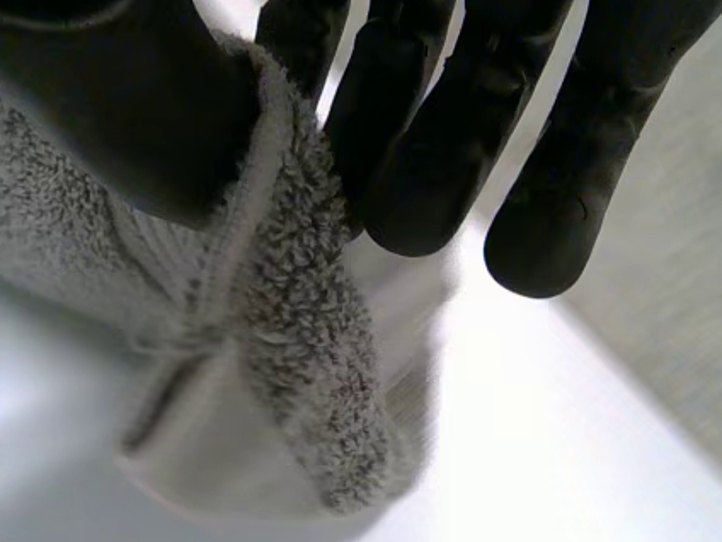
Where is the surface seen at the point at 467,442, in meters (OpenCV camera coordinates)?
(0.054, 0.088, 0.343)

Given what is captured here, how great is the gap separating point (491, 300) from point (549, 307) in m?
0.09

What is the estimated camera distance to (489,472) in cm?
33.6

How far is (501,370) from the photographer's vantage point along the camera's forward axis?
16.68 inches

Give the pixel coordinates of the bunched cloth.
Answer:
(281, 336)

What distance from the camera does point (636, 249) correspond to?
1.762ft

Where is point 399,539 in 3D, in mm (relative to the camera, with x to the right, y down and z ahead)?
(15, 105, 260)

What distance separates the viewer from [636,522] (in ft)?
1.31

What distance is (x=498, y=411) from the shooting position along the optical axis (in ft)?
1.26

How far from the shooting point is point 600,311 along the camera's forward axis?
0.56 metres

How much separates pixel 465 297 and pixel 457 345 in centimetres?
6.2

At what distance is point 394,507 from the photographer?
0.886ft

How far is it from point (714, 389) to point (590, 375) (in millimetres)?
108

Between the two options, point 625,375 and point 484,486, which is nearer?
point 484,486

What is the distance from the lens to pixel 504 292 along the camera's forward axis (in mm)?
509

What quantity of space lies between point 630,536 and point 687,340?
0.20 m

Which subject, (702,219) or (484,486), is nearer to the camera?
(484,486)
